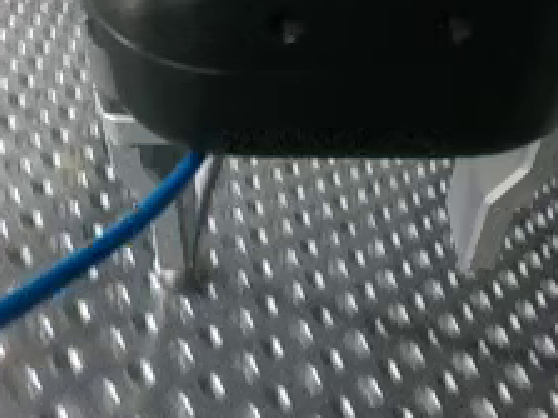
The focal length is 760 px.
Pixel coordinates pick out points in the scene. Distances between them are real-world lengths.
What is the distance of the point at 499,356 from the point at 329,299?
0.06 meters

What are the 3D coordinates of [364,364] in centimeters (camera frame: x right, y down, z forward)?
(2.7, 5.0, 24.3)

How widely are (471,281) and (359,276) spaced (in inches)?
2.12

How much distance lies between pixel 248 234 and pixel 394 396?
0.278 ft

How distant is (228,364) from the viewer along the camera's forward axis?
0.732 ft

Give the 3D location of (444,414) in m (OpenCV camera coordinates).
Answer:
(0.051, 0.063, 0.235)

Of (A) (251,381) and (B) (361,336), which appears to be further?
(B) (361,336)

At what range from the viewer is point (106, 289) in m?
0.23

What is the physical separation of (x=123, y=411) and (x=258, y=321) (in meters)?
0.06

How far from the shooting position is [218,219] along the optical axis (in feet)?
0.94

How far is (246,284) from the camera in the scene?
260 millimetres

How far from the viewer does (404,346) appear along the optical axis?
0.26 m

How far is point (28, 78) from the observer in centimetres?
33.4

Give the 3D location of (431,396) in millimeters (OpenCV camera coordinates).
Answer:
(48, 59, 240)

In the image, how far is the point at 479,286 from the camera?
30.6 centimetres

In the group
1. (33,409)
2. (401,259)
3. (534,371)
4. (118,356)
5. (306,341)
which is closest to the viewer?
(33,409)

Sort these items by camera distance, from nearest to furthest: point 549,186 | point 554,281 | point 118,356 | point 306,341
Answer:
point 118,356
point 306,341
point 554,281
point 549,186

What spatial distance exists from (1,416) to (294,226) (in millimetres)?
144

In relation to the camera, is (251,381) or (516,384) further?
(516,384)

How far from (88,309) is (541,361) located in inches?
6.36

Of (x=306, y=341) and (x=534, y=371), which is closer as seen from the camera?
(x=306, y=341)

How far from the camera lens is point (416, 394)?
9.40 inches

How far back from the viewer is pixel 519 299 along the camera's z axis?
30.8 cm
